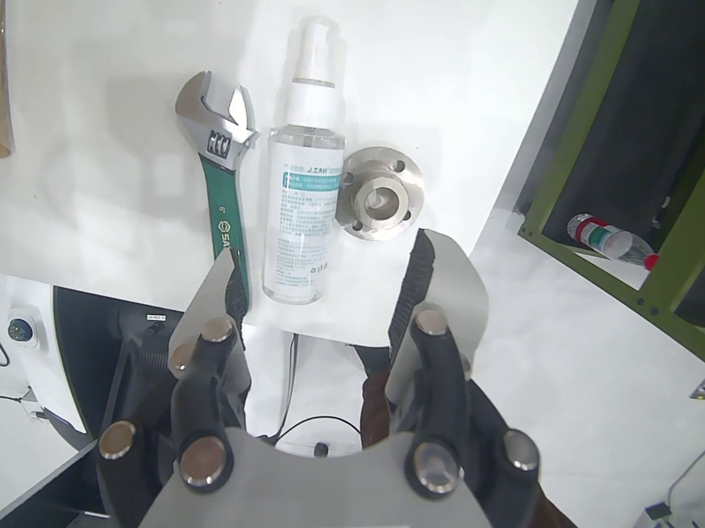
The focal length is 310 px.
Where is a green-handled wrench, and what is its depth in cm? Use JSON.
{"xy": [222, 138], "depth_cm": 16.9}
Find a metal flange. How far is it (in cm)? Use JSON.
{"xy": [381, 182], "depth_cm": 16.4}
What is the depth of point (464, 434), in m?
0.062
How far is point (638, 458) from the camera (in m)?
1.261
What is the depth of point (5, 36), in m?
0.154
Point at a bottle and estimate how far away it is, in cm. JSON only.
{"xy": [304, 149], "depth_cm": 14.2}
